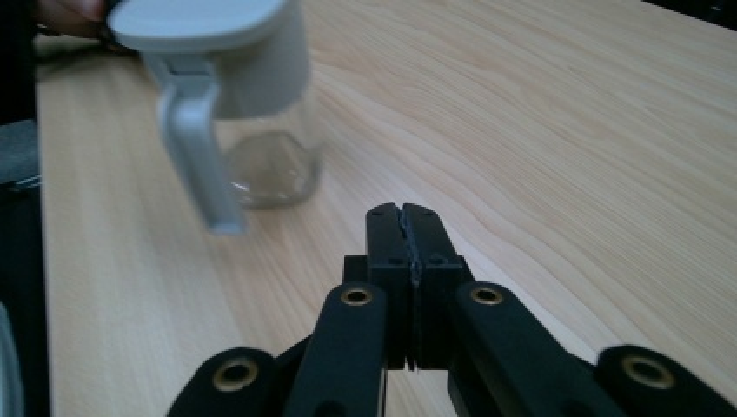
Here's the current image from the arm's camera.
What depth would a depth sensor at the camera report for the point at (66,259) in centimeters? No need to be exact. Answer in a sentence. I'd say 22 cm.
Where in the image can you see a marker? I don't see a marker.
